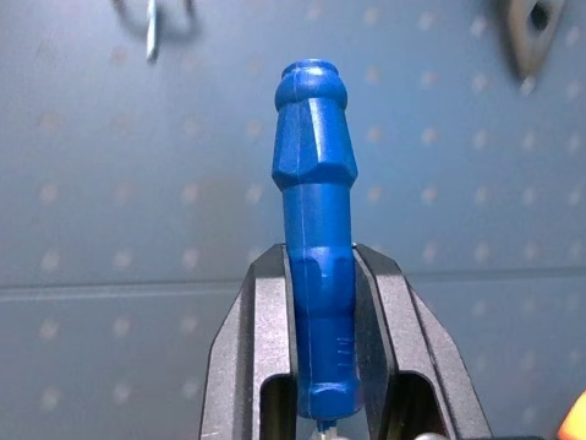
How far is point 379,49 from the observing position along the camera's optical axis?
0.203 meters

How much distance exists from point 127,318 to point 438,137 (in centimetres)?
14.7

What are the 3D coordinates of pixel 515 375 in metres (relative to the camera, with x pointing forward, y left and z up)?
(0.207, -0.099, -0.069)

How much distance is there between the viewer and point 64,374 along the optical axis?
0.177m

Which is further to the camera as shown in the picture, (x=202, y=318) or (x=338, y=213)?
(x=202, y=318)

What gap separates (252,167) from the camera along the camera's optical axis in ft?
0.627

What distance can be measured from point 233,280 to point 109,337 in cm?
5.1

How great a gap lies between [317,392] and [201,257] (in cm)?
8.7

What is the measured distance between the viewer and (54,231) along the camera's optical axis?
0.580 feet

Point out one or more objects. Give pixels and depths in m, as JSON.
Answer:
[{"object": "slim blue-handled screwdriver", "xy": [315, 197], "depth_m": 0.118}]

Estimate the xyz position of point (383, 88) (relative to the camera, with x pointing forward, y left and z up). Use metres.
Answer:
(0.203, -0.038, 0.054)

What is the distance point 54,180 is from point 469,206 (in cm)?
16.6

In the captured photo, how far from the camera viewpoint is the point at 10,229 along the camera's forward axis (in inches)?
6.88

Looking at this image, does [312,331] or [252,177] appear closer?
[312,331]

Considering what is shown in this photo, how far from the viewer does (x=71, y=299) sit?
6.99 inches

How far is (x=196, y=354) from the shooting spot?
7.33 inches

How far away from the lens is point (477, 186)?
209 mm
